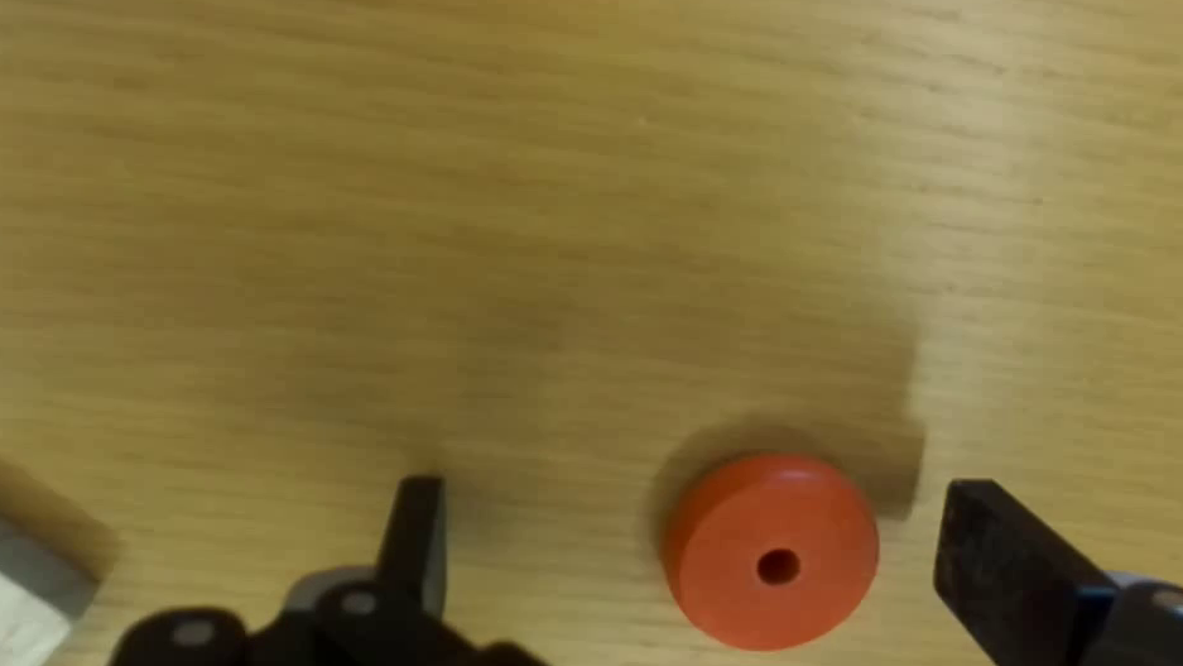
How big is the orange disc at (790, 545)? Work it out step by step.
Actual size ≈ 3.7 cm
Edge pixels: (670, 582), (872, 520)
Size in pixels = √((872 - 670)² + (582 - 520)²) = 211 px
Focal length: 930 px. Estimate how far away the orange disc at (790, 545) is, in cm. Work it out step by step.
Distance = focal length · actual size / size in pixels = 930 · 3.7 / 211 = 16.3 cm
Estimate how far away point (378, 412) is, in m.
0.158
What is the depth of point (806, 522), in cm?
16.0
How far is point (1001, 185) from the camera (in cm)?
15.1
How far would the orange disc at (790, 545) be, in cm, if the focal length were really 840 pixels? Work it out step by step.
Distance = focal length · actual size / size in pixels = 840 · 3.7 / 211 = 14.7 cm
